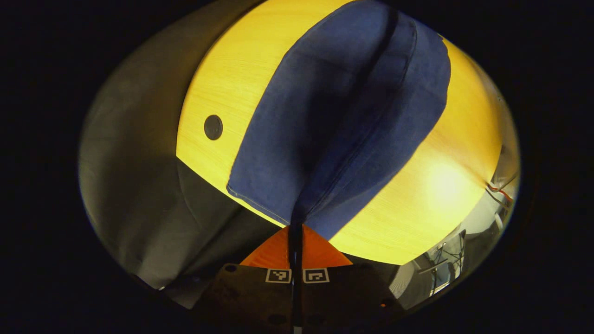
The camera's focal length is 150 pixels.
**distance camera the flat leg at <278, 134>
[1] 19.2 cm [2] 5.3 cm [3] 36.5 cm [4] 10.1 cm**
1

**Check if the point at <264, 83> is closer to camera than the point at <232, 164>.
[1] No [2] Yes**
2

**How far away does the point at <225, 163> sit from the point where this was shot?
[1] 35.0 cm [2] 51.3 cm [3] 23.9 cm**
3

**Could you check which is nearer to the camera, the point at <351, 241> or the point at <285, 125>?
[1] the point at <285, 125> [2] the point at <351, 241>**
1

